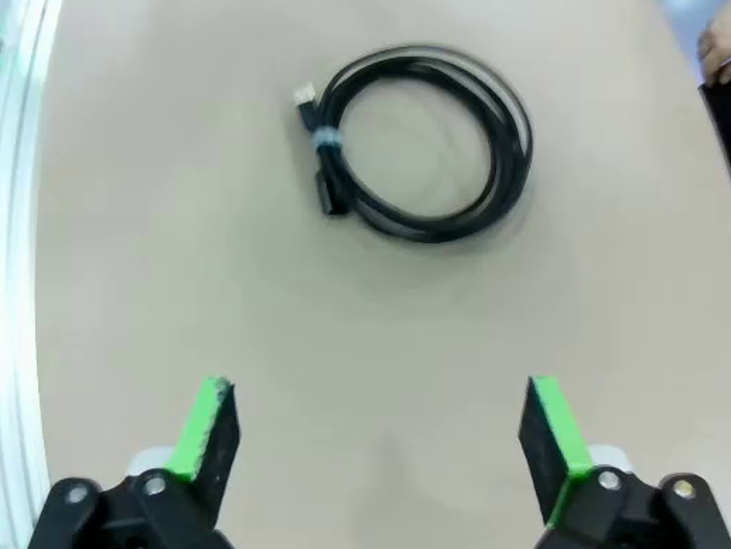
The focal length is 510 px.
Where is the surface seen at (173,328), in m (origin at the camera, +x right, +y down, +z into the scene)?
(-0.120, 0.034, 0.304)

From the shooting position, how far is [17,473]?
38.7 centimetres

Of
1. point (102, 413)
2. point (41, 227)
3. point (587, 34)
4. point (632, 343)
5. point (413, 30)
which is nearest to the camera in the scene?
point (102, 413)

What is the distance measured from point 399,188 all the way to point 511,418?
17.1 cm

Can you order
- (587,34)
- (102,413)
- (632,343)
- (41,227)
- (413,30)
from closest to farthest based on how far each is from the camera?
(102,413) < (41,227) < (632,343) < (413,30) < (587,34)

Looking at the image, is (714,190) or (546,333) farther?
(714,190)

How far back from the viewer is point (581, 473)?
0.098m

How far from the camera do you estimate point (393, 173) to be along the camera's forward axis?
1.140 ft

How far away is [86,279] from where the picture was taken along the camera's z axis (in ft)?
0.994

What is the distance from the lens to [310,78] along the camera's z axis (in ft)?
1.168

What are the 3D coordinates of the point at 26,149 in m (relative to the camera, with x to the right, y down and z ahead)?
(-0.370, -0.136, 0.462)

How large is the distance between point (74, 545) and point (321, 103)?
1.034ft

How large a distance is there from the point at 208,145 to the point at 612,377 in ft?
1.082

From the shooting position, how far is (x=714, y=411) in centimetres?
34.0

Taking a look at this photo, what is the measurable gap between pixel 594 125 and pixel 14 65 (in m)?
0.638

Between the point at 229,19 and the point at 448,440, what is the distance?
34.9cm

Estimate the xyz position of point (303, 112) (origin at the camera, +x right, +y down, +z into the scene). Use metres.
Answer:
(-0.042, -0.109, 0.331)

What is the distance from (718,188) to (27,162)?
0.698 meters

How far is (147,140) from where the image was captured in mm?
329

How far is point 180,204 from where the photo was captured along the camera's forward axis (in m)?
0.323

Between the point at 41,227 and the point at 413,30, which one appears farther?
the point at 413,30

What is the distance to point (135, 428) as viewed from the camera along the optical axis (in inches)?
11.27

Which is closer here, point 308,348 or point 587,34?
point 308,348
